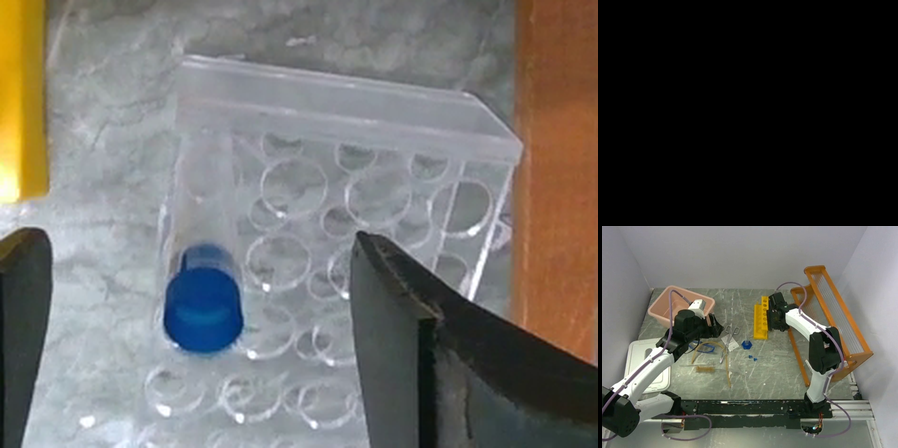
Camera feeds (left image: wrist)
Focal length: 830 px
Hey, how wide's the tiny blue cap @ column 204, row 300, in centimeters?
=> around 1.2 centimeters
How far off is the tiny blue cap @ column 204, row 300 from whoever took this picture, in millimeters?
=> around 131 millimeters
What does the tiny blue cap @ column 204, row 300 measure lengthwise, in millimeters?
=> around 19 millimeters
